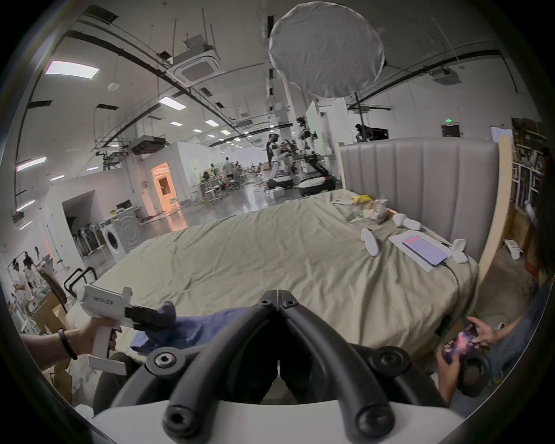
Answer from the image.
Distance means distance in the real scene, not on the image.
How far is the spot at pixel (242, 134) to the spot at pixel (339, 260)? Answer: 796.5 centimeters
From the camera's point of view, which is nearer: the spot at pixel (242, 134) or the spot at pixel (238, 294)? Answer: The spot at pixel (238, 294)
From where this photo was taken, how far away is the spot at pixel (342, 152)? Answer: 108.8 centimeters
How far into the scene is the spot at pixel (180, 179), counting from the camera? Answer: 648.3 centimeters
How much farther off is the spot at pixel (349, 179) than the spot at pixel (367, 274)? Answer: 72.0 centimeters
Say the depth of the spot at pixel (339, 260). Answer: 49.2 centimeters
